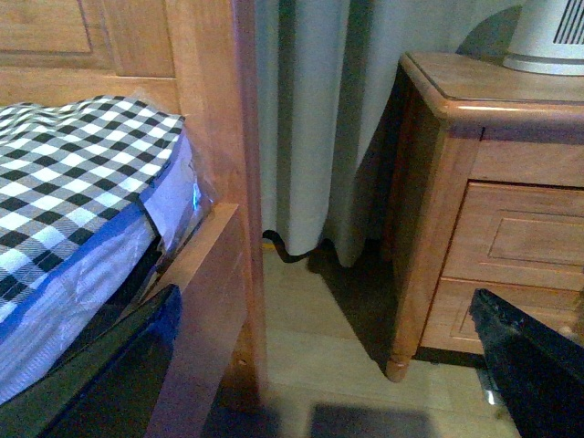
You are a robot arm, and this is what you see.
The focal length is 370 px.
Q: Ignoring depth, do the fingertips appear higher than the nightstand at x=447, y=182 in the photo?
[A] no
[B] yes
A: [A] no
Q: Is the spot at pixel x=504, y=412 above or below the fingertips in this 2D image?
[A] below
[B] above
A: [A] below
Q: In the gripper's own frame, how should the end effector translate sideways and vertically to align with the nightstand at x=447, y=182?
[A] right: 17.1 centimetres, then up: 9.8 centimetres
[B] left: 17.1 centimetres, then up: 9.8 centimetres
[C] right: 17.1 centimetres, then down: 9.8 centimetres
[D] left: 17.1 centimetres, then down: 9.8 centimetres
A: [C] right: 17.1 centimetres, then down: 9.8 centimetres
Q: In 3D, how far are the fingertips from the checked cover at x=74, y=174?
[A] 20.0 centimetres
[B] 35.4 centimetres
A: [A] 20.0 centimetres
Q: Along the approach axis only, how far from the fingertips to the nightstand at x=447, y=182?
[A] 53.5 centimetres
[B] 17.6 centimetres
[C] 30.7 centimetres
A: [C] 30.7 centimetres
